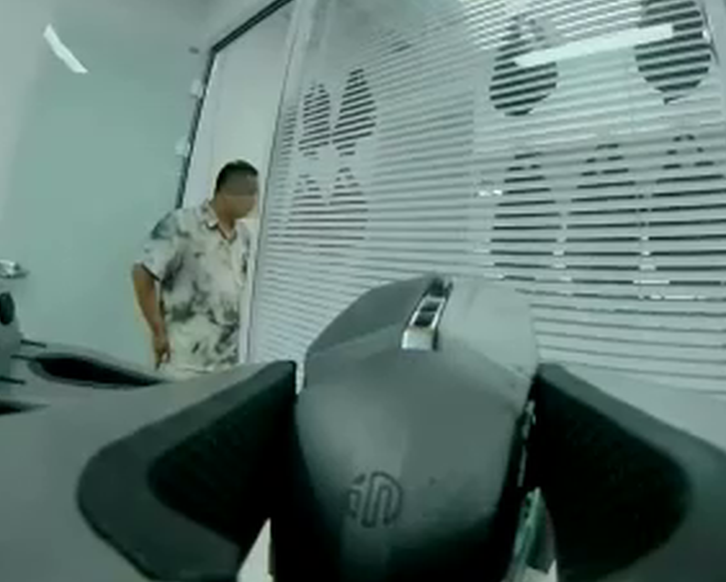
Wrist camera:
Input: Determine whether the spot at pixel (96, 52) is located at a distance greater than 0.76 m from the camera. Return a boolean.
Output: True
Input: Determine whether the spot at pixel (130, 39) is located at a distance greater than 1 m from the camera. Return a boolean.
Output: True
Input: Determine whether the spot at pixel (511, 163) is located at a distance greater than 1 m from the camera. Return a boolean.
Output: False
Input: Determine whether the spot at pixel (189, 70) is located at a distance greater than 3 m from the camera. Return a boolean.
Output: False
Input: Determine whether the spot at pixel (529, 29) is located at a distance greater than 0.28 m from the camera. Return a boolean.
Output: True
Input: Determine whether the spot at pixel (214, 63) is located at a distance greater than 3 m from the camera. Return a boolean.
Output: False
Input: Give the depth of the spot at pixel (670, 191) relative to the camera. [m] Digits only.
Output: 0.48
